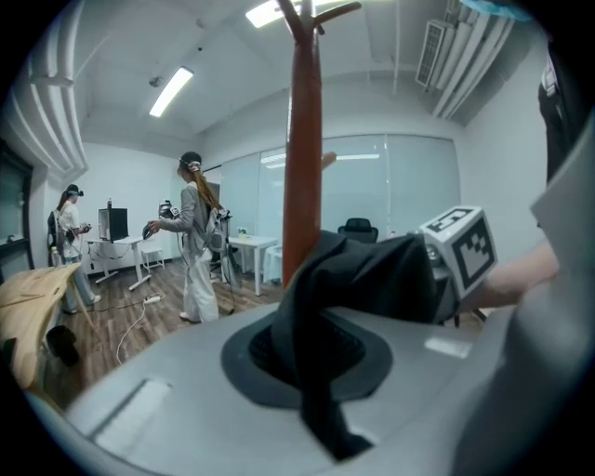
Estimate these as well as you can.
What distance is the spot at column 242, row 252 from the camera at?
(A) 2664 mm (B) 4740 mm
A
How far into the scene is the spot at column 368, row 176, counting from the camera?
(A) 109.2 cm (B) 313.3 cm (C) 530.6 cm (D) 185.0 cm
D
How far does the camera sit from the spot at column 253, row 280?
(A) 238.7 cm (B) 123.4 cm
A
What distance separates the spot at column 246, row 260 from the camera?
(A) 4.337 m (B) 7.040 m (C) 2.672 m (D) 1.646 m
C
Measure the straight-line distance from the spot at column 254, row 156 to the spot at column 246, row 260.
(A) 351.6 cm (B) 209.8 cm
B
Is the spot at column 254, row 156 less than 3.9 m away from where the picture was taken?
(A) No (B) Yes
B
